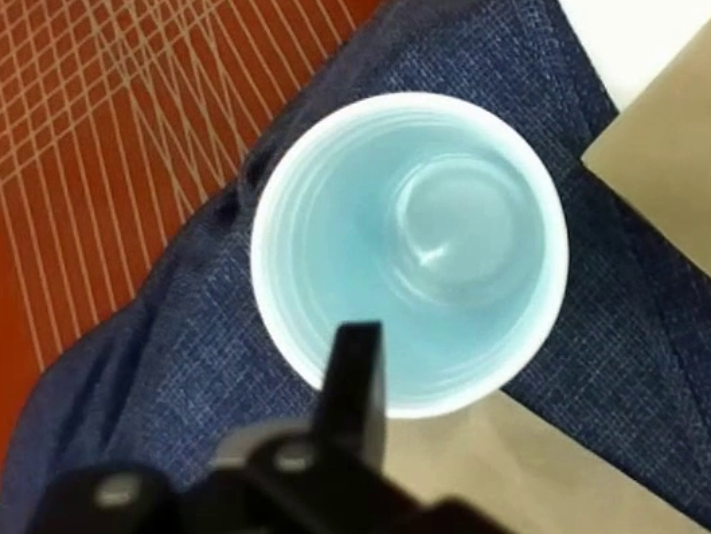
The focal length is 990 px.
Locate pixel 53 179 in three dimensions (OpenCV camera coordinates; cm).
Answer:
(-21.5, -6.3, 73.4)

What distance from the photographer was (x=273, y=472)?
0.113m

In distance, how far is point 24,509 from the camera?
0.727m

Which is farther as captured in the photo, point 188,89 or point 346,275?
point 188,89

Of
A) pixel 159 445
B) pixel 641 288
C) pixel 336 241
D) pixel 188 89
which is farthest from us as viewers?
pixel 188 89

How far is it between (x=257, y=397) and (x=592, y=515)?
151 mm

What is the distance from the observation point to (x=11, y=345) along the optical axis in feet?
2.488

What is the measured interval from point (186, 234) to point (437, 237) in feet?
1.069

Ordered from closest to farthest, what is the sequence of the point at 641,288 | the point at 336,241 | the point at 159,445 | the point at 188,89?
the point at 336,241 → the point at 641,288 → the point at 159,445 → the point at 188,89

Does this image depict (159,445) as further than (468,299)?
Yes

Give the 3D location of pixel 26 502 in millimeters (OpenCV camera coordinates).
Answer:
(-229, 165, 728)

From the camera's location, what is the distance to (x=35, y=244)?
2.439 ft

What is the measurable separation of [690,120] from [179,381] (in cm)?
24.3

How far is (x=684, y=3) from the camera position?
0.373 metres

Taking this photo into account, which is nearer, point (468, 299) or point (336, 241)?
point (336, 241)

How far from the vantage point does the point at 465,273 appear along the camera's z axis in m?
0.401

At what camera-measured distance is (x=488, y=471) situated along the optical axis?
409mm

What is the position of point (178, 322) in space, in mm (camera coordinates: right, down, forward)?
(-79, 25, 457)

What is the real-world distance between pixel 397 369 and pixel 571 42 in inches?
5.89

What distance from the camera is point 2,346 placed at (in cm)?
76.0

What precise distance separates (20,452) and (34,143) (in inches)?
8.81

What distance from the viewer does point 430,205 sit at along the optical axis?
1.305 ft
